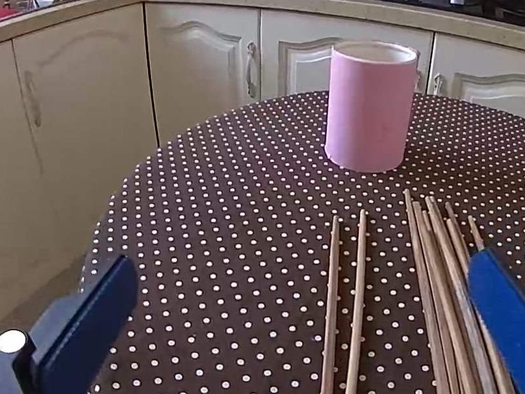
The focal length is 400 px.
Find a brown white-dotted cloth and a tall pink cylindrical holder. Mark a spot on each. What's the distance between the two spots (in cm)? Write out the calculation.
Brown white-dotted cloth: pixel (234, 201), depth ≈ 33.3 cm
Tall pink cylindrical holder: pixel (369, 108), depth ≈ 35.2 cm
Gap in the image plane ≈ 14.2 cm
Depth gap = 35.2 - 33.3 = 1.9 cm
Distance = √(gap in the image plane² + depth gap²) = √(14.2² + 1.9²) = 14.3 cm
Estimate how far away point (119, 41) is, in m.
1.01
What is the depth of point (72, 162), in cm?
96.0
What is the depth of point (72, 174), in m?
0.97
